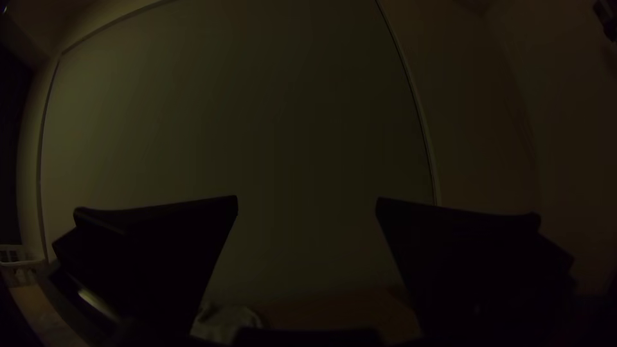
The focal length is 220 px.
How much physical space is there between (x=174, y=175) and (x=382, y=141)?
2.152 ft

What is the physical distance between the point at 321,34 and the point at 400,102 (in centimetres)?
38.3

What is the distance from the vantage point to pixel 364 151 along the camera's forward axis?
661 mm

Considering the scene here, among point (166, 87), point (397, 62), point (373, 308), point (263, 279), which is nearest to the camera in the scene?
point (373, 308)

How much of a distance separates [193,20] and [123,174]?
655 millimetres

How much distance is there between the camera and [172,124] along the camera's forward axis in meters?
0.61

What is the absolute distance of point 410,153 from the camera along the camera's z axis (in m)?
0.68

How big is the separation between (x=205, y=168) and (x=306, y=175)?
29.6cm

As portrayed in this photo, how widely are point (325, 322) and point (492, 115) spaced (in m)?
1.04

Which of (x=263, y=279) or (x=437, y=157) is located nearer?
(x=263, y=279)

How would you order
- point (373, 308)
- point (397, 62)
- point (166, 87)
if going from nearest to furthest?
point (373, 308)
point (166, 87)
point (397, 62)

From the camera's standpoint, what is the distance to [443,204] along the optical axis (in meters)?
0.64

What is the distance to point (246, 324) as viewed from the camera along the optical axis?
38.0 centimetres

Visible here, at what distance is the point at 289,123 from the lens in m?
0.65

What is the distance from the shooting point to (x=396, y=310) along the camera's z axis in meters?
0.36

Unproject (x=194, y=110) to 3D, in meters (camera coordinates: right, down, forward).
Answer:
(-0.359, -0.116, 0.631)

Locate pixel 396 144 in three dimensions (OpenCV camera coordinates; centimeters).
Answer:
(28.9, -0.6, 67.9)

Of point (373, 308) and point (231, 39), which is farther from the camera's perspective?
point (231, 39)

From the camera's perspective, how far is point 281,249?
0.56m

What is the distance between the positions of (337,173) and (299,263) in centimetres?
28.7

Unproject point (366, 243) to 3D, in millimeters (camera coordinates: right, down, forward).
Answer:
(176, 287, 596)

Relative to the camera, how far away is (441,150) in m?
0.68
